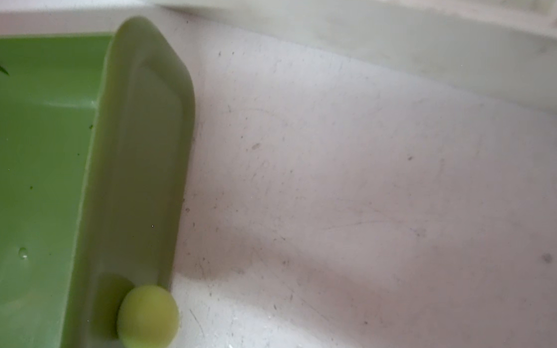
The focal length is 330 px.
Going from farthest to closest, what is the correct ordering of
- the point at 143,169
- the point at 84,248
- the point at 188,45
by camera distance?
the point at 188,45, the point at 143,169, the point at 84,248

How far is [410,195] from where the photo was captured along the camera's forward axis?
0.150 metres

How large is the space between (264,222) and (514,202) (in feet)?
0.288

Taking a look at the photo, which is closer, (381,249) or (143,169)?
(143,169)

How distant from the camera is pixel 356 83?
0.512 ft

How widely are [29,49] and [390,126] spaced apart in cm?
15.7

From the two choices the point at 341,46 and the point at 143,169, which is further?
the point at 341,46

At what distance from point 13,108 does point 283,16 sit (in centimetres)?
15.4

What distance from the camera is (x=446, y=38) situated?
0.409ft

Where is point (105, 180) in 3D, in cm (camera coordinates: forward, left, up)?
(9.8, 5.6, -0.2)

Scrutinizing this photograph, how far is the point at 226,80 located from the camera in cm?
16.2

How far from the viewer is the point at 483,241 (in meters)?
0.146

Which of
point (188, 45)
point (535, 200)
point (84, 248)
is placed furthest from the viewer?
point (188, 45)

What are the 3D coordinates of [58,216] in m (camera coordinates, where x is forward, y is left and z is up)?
(0.155, 0.117, -0.021)

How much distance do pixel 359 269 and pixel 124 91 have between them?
11.2cm

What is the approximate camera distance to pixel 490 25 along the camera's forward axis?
113 mm

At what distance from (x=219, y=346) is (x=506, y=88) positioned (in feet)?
0.469

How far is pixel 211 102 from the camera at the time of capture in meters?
0.162

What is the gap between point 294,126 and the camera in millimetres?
157

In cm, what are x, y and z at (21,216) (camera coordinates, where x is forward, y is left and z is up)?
(15.7, 14.3, -2.2)

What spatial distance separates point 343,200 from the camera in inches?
5.97

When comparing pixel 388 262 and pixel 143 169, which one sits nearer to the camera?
pixel 143 169

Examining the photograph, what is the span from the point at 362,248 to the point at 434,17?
7.9cm
